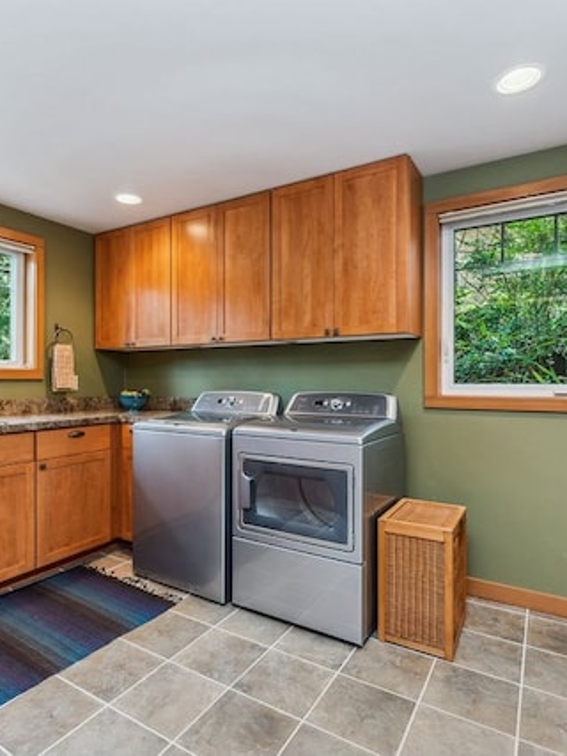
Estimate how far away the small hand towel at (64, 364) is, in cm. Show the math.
Edge pixels: (63, 343), (65, 391)
Actual size: about 35.8 cm
Apparent size = sqrt((65 - 63)^2 + (391 - 343)^2) = 48 px
Focal length: about 460 px
Depth = focal length * actual size / apparent size = 460 * 35.8 / 48 = 343.1 cm
